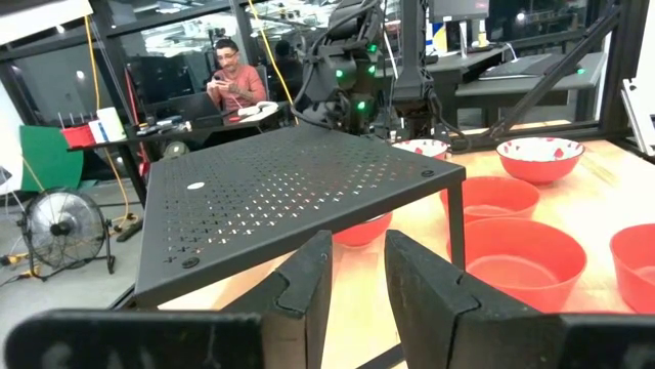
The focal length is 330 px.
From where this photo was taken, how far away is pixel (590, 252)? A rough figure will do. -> 15 inches
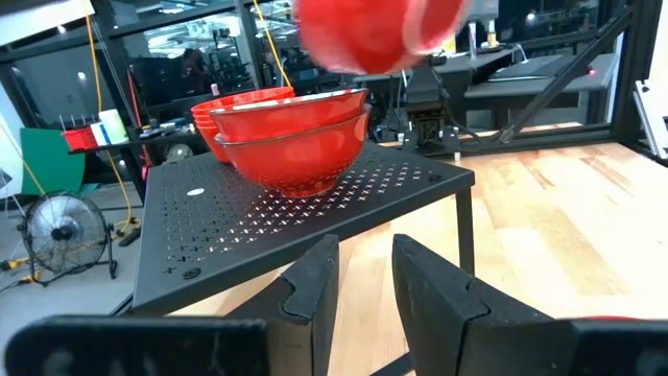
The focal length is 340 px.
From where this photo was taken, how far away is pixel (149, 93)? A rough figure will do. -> 88 inches
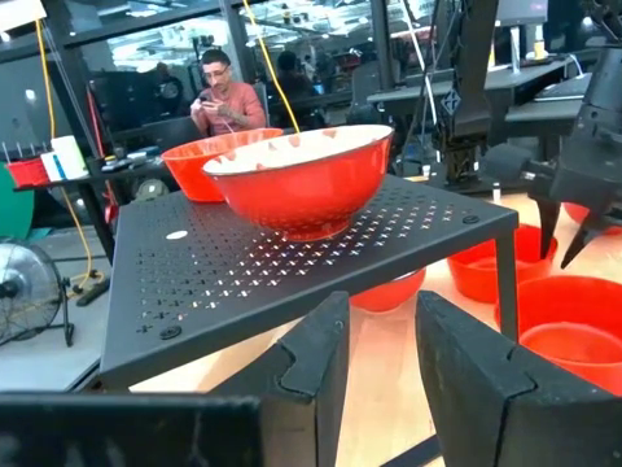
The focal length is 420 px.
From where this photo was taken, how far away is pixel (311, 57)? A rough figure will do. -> 102 inches
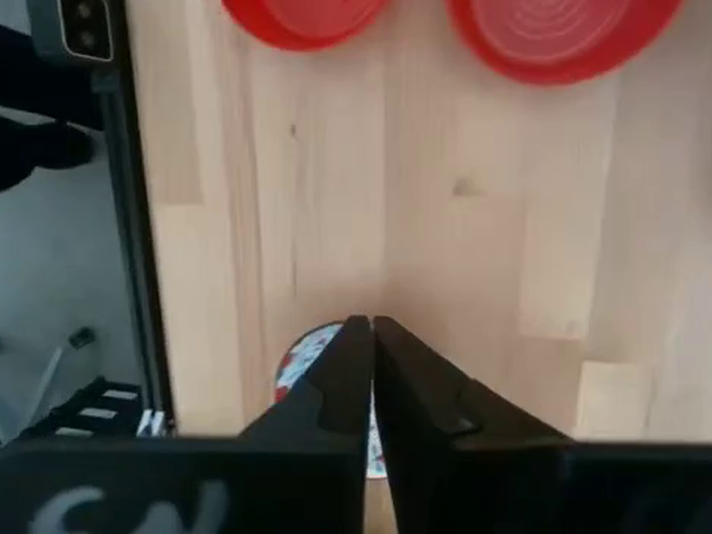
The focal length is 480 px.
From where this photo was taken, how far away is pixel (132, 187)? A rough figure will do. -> 15 inches
